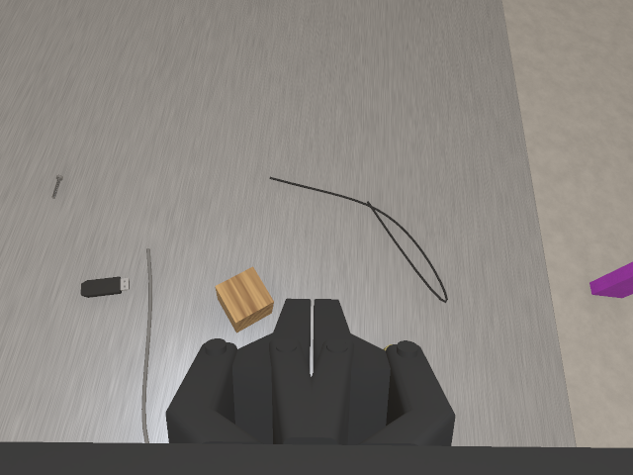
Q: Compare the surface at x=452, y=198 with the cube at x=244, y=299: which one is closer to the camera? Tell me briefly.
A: Should be the cube at x=244, y=299.
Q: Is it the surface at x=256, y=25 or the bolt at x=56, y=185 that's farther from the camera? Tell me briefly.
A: The surface at x=256, y=25, I'd say.
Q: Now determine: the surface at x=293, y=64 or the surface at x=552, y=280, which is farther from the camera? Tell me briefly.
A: That's the surface at x=552, y=280.
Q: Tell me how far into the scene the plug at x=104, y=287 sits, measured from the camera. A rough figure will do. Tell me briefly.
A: It's roughly 510 mm from the lens.
